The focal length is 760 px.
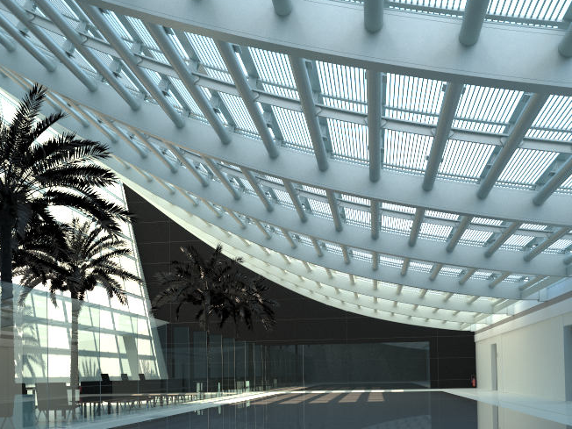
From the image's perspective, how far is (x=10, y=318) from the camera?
13047 millimetres

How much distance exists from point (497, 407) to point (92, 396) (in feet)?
35.9

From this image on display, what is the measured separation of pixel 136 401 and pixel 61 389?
488cm

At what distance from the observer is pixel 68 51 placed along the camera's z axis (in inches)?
555

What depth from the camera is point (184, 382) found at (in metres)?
24.7

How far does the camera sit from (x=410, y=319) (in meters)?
43.6

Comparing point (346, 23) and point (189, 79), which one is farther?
point (189, 79)

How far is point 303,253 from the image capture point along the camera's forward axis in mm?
26536

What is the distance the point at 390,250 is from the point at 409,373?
2379 centimetres

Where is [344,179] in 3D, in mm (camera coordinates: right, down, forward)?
(1059, -610, 14386)

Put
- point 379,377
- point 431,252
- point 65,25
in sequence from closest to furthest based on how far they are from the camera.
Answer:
point 65,25
point 431,252
point 379,377

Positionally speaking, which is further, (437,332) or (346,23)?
(437,332)

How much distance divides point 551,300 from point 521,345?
5.67 meters

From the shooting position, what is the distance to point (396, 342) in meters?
42.6

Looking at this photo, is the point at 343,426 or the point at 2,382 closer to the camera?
the point at 2,382

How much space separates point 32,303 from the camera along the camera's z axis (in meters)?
13.9

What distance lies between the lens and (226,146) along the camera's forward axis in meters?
14.8

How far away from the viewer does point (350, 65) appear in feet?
27.8

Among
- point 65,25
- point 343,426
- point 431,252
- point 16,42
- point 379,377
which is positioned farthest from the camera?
point 379,377

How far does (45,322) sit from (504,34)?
9.99 m

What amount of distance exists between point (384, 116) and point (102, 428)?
8.03 m

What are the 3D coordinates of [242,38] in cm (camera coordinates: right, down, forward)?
(-47, -182, 852)

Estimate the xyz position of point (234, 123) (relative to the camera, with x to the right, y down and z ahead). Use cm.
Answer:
(-96, -166, 1475)
